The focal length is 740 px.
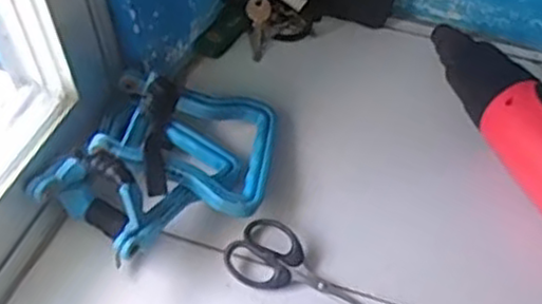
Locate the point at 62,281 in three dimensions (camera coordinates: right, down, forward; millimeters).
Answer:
(-154, 96, 565)

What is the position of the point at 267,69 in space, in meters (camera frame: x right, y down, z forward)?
(-0.003, -0.080, 0.722)

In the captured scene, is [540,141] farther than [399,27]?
No

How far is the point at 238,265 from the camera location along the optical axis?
1.869 ft

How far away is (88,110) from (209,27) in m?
0.179

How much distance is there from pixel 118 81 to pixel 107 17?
65mm

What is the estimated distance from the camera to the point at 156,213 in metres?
0.562

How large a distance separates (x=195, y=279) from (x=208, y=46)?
9.76 inches

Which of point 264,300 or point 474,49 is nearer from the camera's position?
point 264,300

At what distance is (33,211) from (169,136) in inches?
4.95

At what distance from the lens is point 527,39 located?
0.700 m

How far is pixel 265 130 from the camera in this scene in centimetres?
62.6

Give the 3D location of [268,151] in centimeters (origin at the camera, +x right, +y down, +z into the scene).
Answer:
(-0.1, 0.0, 61.2)

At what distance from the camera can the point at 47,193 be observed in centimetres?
57.7

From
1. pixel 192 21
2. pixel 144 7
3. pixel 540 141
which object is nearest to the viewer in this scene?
pixel 540 141

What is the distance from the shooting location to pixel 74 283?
0.565m

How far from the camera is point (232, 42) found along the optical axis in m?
0.722

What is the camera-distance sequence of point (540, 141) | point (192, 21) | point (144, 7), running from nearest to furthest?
point (540, 141) → point (144, 7) → point (192, 21)

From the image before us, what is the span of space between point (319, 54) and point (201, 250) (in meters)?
0.248

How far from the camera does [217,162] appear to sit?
62.3cm

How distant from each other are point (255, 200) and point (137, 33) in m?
0.170

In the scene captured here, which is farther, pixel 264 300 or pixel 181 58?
pixel 181 58

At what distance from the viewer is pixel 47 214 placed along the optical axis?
0.582 m
